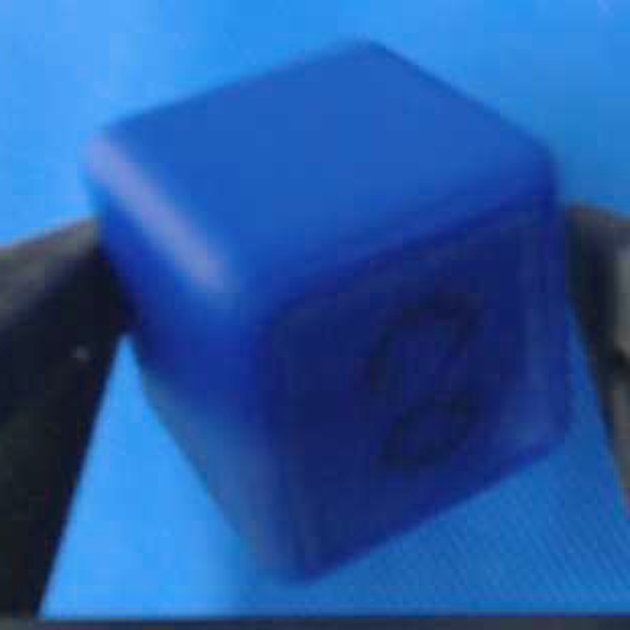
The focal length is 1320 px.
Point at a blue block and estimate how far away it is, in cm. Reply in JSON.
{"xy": [332, 326], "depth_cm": 11.3}
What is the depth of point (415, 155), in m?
0.124
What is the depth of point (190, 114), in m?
0.135
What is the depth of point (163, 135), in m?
0.131
